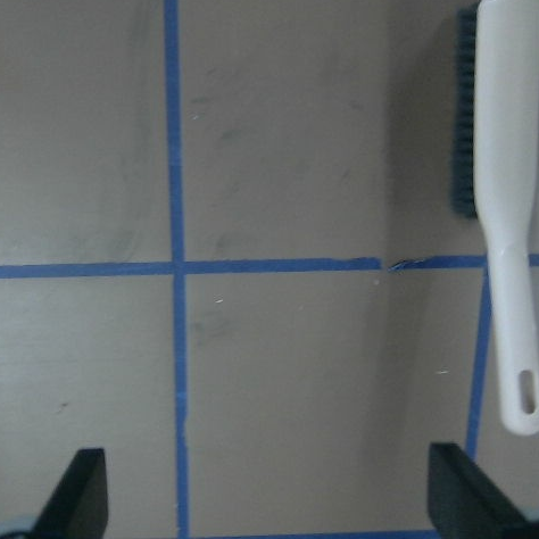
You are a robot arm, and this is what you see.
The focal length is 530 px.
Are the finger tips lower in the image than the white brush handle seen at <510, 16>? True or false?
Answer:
True.
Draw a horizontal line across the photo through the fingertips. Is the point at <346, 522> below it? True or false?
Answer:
True.
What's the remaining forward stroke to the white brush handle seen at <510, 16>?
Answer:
Approximately 17.6 centimetres.
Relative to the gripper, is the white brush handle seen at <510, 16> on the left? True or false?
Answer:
false
